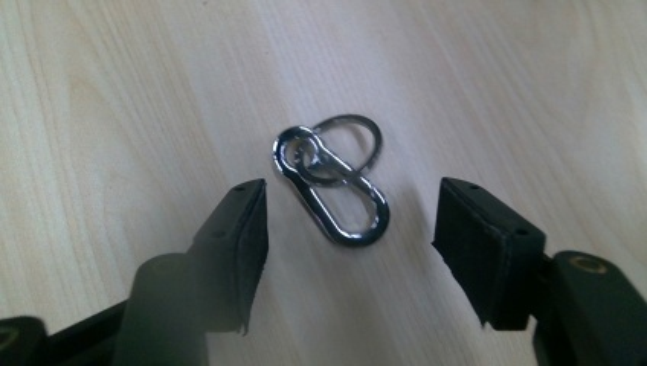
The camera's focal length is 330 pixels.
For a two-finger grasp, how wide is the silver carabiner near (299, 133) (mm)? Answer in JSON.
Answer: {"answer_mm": 20}
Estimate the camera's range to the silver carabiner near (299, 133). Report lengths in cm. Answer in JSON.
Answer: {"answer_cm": 11.9}
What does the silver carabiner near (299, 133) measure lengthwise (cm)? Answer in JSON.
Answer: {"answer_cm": 5.1}
